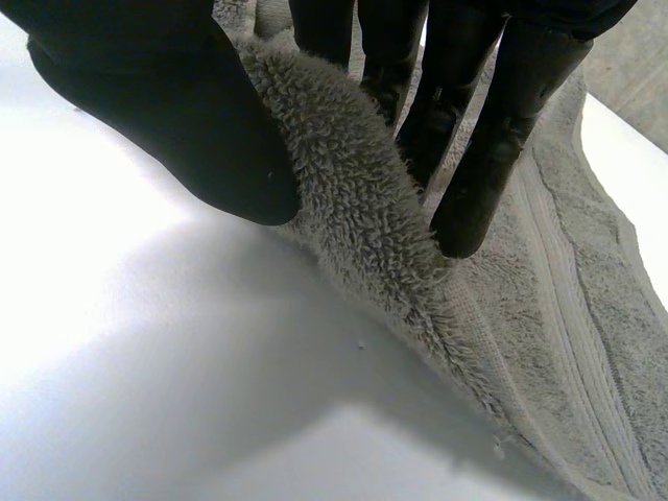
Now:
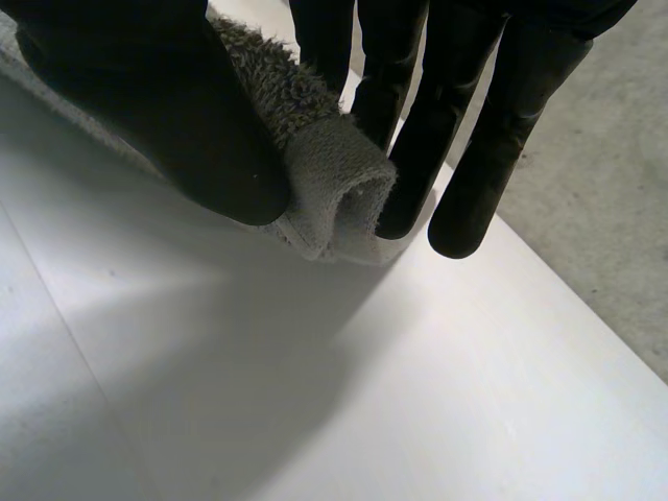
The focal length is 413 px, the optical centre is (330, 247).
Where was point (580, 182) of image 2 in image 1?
out of view
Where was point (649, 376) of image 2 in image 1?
out of view
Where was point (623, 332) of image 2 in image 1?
out of view
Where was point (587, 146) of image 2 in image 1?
out of view
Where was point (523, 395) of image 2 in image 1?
out of view
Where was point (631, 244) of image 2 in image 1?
out of view
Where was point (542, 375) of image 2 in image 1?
out of view
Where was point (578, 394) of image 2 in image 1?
out of view
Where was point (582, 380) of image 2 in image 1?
out of view
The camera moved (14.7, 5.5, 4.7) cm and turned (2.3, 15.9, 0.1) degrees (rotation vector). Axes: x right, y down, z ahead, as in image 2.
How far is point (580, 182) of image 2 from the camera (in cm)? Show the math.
Match in image 1: out of view, so can't triangulate
Estimated depth ≈ 51.3 cm
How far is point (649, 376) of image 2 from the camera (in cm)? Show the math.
Match in image 1: out of view, so can't triangulate
Estimated depth ≈ 48.5 cm
